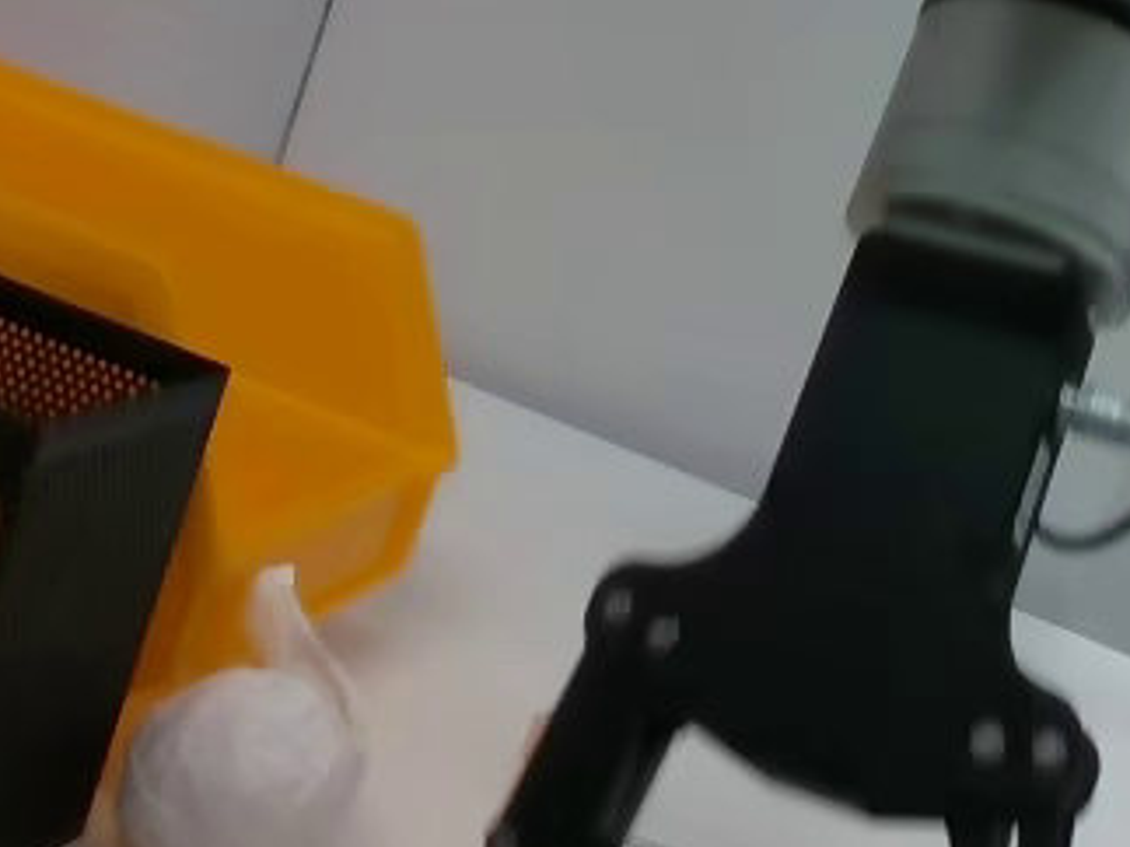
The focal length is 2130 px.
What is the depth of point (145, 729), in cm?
47.3
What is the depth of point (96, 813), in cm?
47.9
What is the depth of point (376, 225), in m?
0.605
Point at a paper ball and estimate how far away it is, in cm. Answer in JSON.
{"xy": [236, 771], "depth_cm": 46.5}
